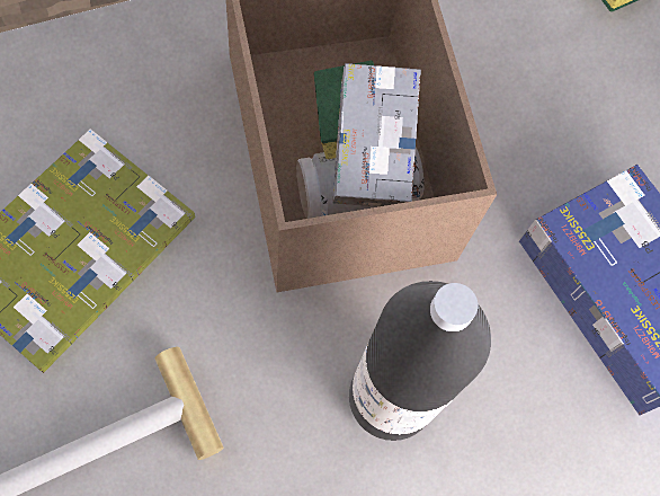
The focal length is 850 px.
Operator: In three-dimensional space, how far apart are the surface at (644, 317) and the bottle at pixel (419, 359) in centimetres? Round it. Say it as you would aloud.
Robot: thirty-four centimetres
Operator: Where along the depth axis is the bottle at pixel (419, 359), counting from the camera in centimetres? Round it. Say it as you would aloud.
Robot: sixty-one centimetres
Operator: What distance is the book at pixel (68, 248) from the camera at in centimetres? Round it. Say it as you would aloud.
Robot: eighty-eight centimetres
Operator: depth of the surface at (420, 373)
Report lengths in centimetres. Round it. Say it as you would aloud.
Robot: sixty-two centimetres
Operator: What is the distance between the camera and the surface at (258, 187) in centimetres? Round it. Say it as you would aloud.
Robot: ninety centimetres
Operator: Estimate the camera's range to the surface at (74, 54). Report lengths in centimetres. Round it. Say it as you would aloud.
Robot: ninety-eight centimetres
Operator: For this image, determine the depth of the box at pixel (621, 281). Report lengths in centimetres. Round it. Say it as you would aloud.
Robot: eighty-six centimetres
